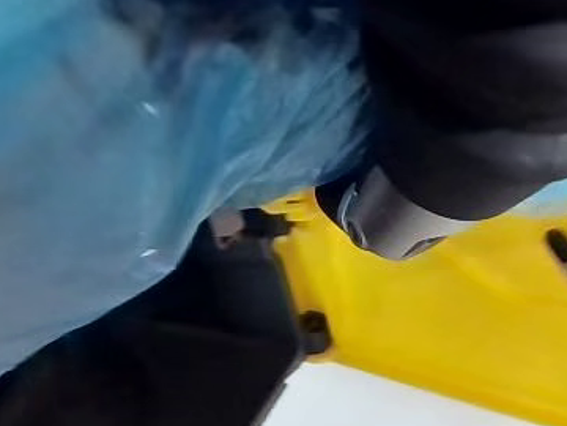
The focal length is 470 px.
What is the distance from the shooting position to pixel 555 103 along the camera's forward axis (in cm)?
6.3

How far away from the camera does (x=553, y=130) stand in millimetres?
69

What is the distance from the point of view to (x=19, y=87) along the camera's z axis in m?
0.075

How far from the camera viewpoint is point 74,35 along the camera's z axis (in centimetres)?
7.3

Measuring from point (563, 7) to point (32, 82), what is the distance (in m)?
0.076

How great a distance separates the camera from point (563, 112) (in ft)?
0.211

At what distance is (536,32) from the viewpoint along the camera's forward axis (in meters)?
0.059

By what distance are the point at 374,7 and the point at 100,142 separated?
0.049 m

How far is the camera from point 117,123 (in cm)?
8.0

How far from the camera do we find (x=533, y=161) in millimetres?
75

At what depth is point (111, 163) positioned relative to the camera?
0.269 ft

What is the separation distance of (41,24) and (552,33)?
72 mm

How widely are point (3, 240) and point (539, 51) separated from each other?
85 mm

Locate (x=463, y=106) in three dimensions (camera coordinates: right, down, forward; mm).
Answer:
(29, -17, 73)

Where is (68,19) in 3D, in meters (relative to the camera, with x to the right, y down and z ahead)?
(-0.032, -0.029, 0.073)

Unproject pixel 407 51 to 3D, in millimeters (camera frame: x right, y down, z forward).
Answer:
(20, -26, 73)

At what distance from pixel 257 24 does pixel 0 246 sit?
0.178 ft
